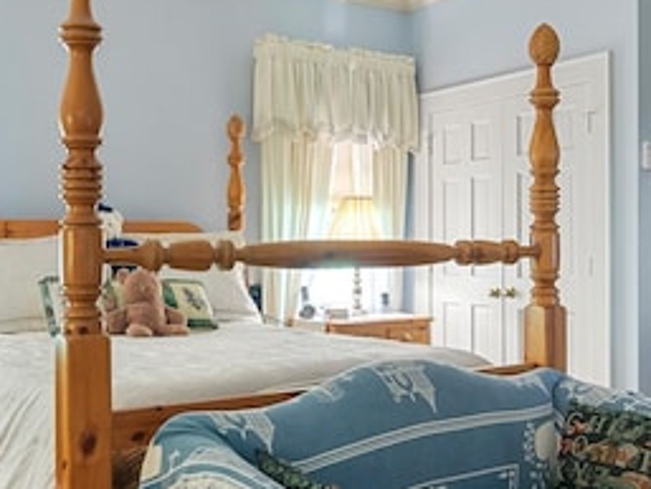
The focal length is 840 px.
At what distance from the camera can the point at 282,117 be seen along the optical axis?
4.75 m

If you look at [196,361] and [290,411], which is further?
[196,361]

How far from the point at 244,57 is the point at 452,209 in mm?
1518

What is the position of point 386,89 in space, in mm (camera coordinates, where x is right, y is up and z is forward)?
(361, 930, 5170)

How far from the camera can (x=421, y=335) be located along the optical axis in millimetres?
5017

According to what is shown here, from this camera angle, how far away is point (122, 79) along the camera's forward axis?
430cm

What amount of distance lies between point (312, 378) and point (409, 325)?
95.4 inches

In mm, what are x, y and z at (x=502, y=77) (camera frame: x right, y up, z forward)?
(980, 925, 4784)

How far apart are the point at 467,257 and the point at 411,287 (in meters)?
2.81

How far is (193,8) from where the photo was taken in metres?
4.53

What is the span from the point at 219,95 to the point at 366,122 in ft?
3.08

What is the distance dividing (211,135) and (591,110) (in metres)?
1.97

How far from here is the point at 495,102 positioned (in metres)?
4.83

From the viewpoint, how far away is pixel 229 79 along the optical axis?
4654mm

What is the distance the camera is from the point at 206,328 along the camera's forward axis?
11.7 ft

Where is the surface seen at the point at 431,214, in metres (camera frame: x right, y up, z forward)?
(0.65, 0.18, 5.24)

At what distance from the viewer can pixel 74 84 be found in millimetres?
1895

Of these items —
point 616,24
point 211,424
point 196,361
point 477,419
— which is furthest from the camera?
point 616,24

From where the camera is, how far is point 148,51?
438cm

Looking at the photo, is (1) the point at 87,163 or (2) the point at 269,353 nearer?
(1) the point at 87,163

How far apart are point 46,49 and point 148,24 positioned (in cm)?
57

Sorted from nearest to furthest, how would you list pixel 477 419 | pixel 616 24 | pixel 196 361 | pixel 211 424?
pixel 211 424, pixel 477 419, pixel 196 361, pixel 616 24

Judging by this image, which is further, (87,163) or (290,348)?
(290,348)
